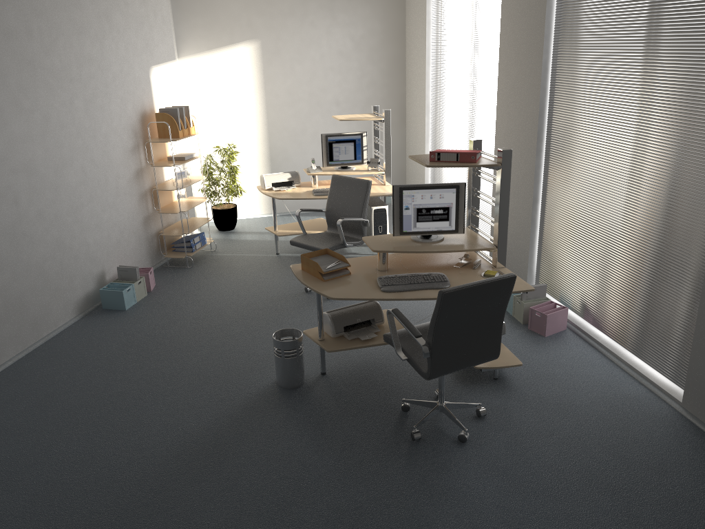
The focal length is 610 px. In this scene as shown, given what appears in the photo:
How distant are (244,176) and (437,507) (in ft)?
19.9

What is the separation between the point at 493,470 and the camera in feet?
11.2

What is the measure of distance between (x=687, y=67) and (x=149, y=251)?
5.24 m

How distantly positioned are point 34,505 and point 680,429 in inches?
147

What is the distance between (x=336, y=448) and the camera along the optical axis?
143 inches

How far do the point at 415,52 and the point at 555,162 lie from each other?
351 cm

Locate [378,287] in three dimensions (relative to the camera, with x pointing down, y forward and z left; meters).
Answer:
(0.15, 4.05, -0.17)

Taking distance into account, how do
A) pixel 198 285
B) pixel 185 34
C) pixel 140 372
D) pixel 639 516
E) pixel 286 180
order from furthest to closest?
1. pixel 185 34
2. pixel 286 180
3. pixel 198 285
4. pixel 140 372
5. pixel 639 516

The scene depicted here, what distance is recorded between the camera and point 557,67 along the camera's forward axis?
4936 millimetres

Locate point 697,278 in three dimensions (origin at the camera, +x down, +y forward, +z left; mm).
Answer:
(86, 3722, -2105)

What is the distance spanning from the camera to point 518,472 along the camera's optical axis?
3384 mm

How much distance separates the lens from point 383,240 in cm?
448

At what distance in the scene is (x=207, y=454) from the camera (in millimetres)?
3617

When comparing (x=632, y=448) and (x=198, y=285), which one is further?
(x=198, y=285)

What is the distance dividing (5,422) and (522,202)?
4451 mm

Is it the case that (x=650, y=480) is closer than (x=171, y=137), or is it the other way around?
(x=650, y=480)

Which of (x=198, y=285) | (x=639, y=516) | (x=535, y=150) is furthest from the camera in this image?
(x=198, y=285)

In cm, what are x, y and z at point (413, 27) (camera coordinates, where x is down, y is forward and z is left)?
(-307, 790, -79)

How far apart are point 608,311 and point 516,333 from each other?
0.72 meters

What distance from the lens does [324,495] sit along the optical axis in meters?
3.26

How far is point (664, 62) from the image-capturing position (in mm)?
3798

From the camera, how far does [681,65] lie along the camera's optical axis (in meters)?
3.65

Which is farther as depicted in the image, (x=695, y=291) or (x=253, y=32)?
(x=253, y=32)
